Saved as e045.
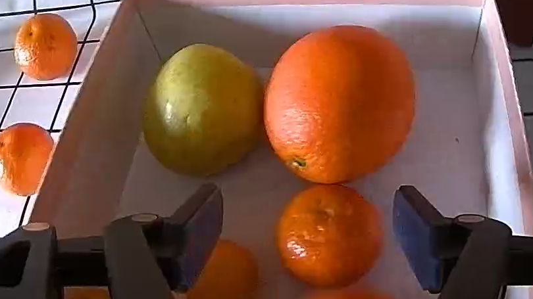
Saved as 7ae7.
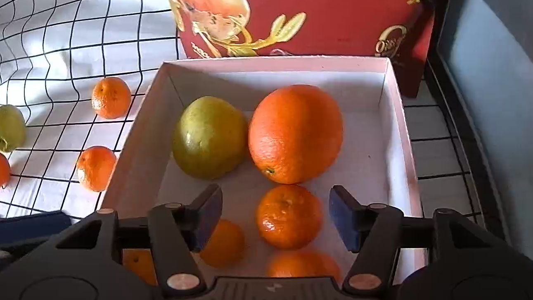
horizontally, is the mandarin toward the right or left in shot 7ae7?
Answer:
left
